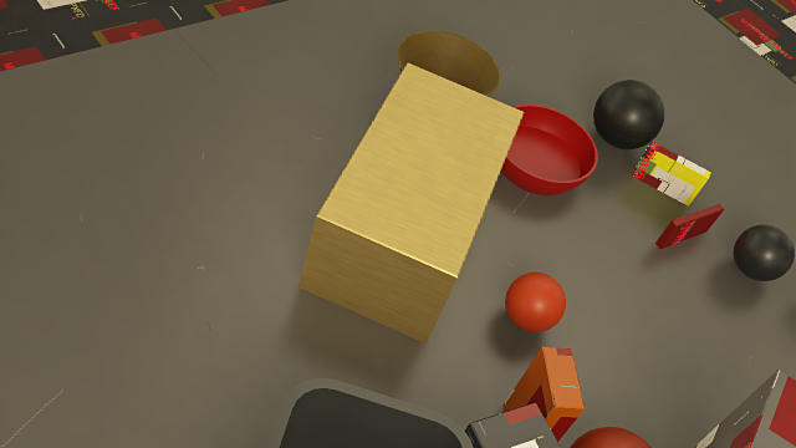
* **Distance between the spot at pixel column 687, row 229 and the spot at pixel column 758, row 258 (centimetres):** 5 cm
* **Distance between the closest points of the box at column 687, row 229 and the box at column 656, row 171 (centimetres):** 2 cm
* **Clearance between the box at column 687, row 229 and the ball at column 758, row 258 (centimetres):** 2 cm
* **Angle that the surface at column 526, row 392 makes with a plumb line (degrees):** 0°
